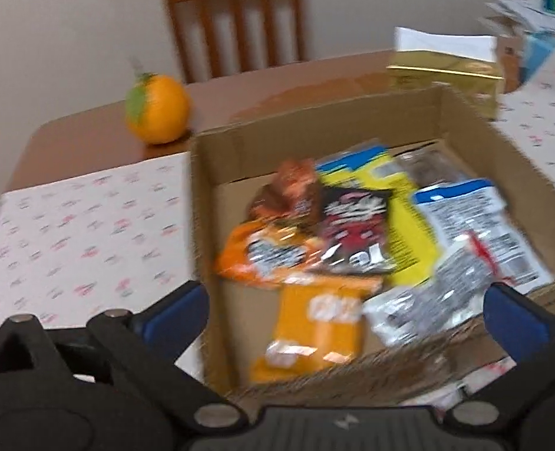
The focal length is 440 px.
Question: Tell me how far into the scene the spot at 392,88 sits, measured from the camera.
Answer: About 47.6 centimetres

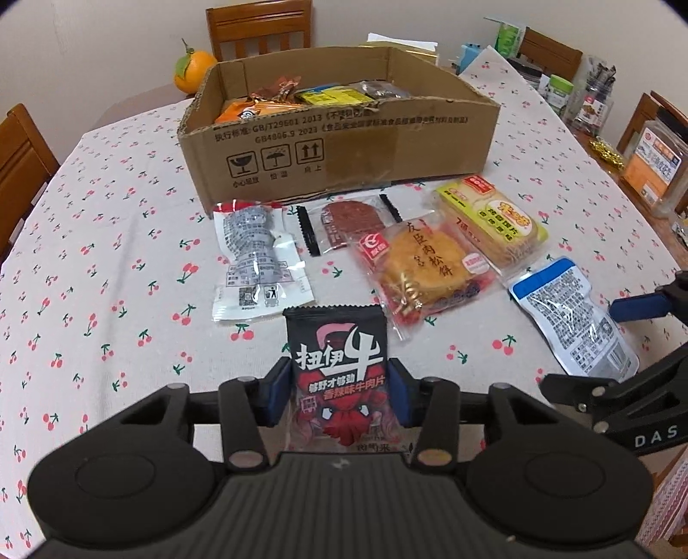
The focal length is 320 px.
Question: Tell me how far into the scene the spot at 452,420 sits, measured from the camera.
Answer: About 7.5 centimetres

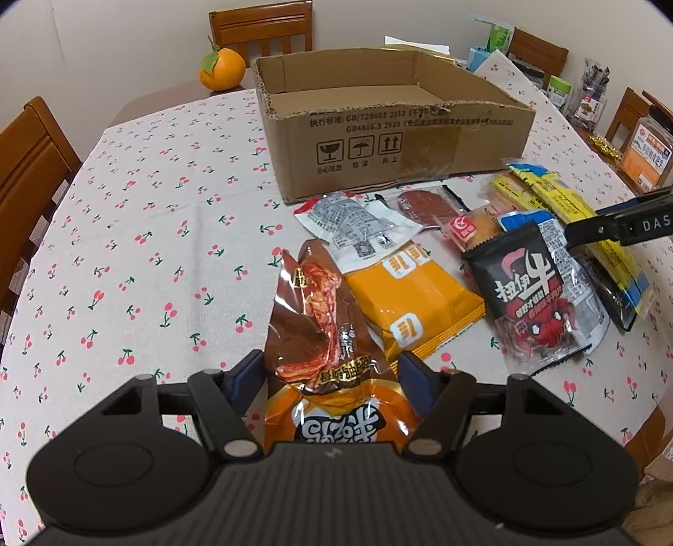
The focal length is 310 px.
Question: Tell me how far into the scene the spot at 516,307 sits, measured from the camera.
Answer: About 15.5 centimetres

